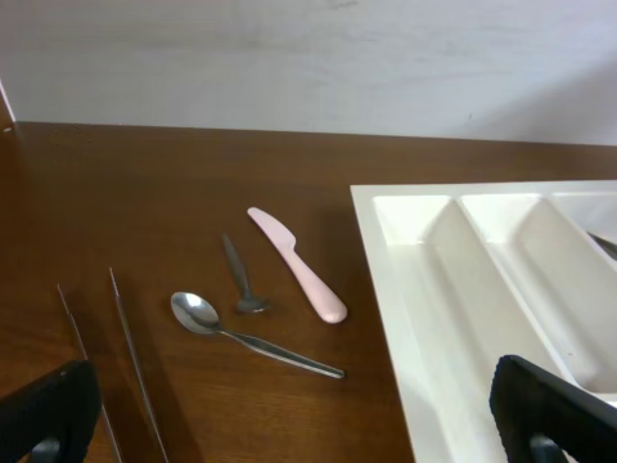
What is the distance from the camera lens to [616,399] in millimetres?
214

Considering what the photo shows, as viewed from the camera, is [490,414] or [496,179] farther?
[496,179]

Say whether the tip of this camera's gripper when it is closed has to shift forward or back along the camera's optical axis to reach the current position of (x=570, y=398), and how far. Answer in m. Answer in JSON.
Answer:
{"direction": "back", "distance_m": 0.023}

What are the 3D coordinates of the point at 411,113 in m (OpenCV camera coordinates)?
(0.143, -0.163, 0.581)

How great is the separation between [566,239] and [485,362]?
0.459 feet

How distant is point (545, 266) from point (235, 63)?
17.89 inches

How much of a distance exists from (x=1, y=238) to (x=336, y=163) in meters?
0.375

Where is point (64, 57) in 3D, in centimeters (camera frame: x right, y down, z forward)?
(-35.8, -25.6, 60.0)

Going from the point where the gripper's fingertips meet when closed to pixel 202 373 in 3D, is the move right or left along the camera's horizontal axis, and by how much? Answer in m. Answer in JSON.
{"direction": "left", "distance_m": 0.070}

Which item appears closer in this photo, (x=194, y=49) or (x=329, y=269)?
(x=329, y=269)

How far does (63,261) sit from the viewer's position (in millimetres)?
379

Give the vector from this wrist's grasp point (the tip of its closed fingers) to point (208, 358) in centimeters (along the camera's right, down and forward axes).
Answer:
(-6.7, 5.6, 19.8)

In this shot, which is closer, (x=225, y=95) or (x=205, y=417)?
(x=205, y=417)

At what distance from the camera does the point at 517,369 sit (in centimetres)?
8.7

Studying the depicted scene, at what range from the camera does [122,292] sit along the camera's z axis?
0.346 meters

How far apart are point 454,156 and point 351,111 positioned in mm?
153

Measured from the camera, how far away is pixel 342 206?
1.482 ft

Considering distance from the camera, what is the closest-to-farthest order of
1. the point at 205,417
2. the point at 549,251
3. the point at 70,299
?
the point at 205,417
the point at 70,299
the point at 549,251

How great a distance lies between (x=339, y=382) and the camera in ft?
0.913

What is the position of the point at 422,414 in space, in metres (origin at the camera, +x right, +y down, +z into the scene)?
(0.056, 0.090, 0.206)

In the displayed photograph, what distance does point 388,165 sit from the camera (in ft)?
1.736

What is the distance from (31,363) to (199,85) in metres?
0.435

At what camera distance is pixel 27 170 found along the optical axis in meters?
0.525

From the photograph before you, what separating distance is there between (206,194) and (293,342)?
0.233 meters

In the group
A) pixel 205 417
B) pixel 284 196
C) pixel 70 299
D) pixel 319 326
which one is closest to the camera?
pixel 205 417

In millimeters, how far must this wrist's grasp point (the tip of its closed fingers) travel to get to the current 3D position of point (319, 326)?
226

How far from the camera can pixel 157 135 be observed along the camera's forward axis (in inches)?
24.03
